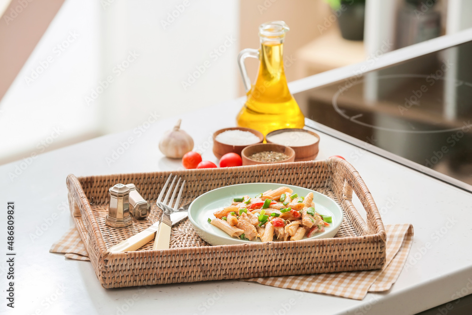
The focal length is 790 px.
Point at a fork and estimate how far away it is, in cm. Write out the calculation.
Pixel: (155, 226)
Edge pixels: (121, 252), (184, 180)
Apparent span = √((184 − 121)² + (252 − 180)²) = 96 px
Physical span ≈ 13.7 cm
Depth = focal length × physical span / apparent span = 790 × 13.7 / 96 = 112.7 cm
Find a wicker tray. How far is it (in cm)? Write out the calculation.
Pixel: (227, 259)
Edge pixels: (79, 231), (383, 226)
Apparent span = √((383 − 79)² + (231 − 226)²) = 304 px
Physical span ≈ 42.1 cm
Depth = focal length × physical span / apparent span = 790 × 42.1 / 304 = 109.4 cm
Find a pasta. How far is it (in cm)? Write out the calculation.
Pixel: (271, 216)
Edge pixels: (208, 219), (330, 217)
Apparent span = √((330 − 208)² + (219 − 217)²) = 122 px
Physical span ≈ 17.5 cm
Depth = focal length × physical span / apparent span = 790 × 17.5 / 122 = 113.3 cm
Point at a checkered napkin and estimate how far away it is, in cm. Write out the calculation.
Pixel: (307, 281)
Edge pixels: (49, 250), (400, 269)
Apparent span = √((400 − 49)² + (269 − 250)²) = 352 px
Physical span ≈ 48.5 cm
Depth = focal length × physical span / apparent span = 790 × 48.5 / 352 = 108.8 cm
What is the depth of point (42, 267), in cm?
112.9
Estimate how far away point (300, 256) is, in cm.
108.4
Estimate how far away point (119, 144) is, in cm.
156.1
